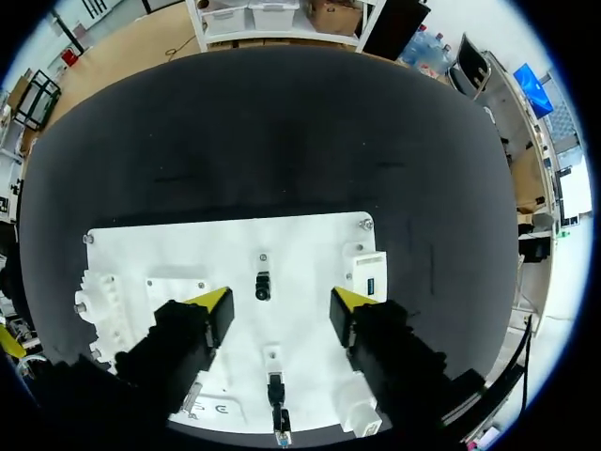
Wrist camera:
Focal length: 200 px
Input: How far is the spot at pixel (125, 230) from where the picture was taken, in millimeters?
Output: roughly 137 mm
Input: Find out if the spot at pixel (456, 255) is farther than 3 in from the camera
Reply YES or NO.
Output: YES
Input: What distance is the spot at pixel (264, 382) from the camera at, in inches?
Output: roughly 5.2 in
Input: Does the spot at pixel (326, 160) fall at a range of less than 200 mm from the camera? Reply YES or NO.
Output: YES
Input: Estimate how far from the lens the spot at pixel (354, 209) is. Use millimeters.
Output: roughly 162 mm
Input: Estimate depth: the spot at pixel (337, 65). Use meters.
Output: roughly 0.181 m
